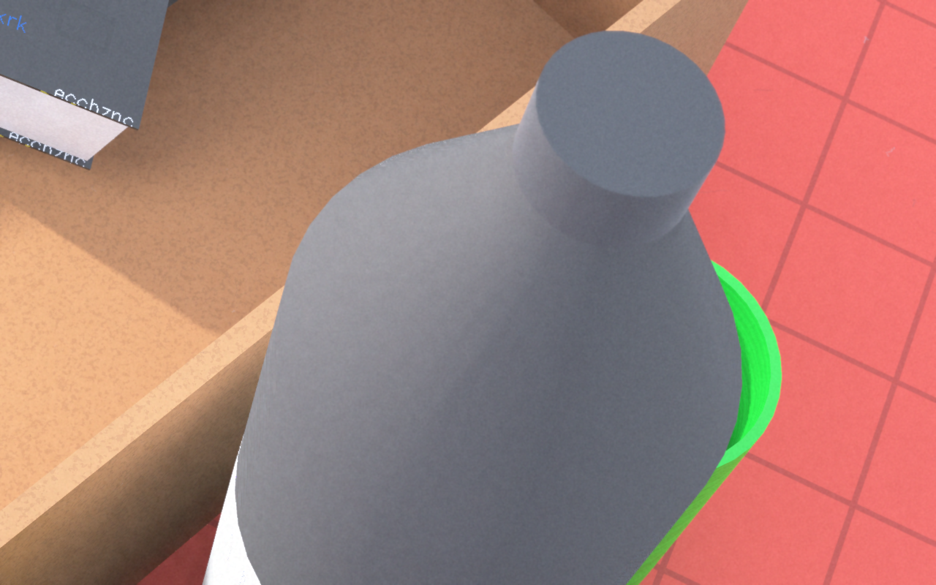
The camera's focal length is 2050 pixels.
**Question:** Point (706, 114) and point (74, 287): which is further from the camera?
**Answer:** point (74, 287)

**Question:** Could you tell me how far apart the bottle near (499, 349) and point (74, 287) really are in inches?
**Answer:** 12.3

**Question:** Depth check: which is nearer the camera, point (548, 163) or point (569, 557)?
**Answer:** point (548, 163)

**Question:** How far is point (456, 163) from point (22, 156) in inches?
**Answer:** 12.7

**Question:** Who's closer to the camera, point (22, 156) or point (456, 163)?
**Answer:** point (456, 163)

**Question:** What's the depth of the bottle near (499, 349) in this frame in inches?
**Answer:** 13.2

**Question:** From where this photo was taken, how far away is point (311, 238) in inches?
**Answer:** 14.9

